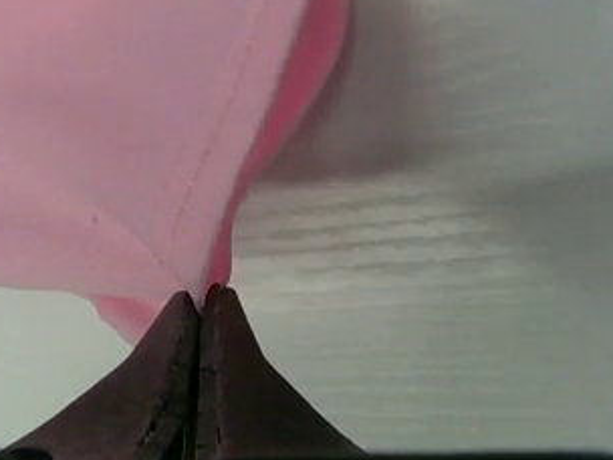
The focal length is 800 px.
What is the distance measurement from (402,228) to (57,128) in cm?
9.7

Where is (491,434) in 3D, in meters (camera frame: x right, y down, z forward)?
(0.044, 0.049, 0.196)

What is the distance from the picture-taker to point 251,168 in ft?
0.642

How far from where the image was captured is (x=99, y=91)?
203mm

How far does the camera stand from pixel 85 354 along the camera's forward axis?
0.791ft

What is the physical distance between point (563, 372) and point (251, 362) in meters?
0.100

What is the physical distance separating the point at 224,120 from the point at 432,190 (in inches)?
2.06

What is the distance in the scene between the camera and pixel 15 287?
24.3cm

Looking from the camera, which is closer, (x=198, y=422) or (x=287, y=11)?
(x=198, y=422)

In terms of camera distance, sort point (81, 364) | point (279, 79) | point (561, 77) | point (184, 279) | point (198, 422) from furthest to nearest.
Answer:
point (81, 364), point (184, 279), point (279, 79), point (561, 77), point (198, 422)

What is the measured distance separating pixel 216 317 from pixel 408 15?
8.0 centimetres

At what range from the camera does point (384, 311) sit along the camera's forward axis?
0.195m

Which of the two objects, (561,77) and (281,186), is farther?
(281,186)

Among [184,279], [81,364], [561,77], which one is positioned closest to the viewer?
[561,77]

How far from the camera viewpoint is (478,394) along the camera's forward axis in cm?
19.4

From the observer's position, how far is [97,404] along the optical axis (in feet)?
0.298

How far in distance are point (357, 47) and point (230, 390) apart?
0.100 metres

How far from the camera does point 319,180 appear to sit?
7.47 inches

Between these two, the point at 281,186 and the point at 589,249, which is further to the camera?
the point at 281,186

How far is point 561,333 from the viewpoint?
7.11 inches

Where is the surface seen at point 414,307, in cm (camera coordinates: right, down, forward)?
(2.5, 1.8, 19.2)

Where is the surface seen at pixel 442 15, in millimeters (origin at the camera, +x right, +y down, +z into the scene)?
(28, -44, 166)

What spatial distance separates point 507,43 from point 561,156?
0.026 metres
